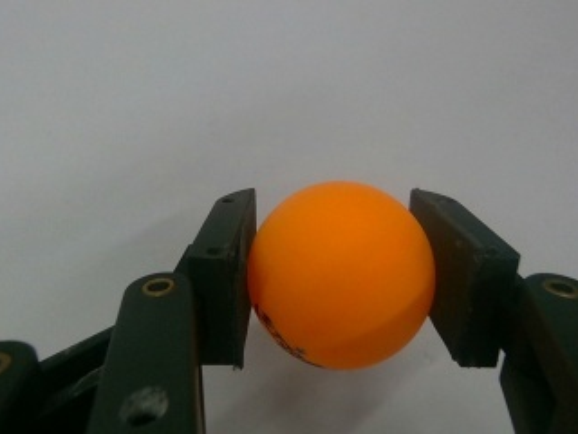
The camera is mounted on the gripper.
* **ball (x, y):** (x=342, y=273)
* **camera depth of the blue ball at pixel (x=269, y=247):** No blue ball visible.
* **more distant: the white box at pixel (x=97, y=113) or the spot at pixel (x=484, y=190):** Not in this picture.
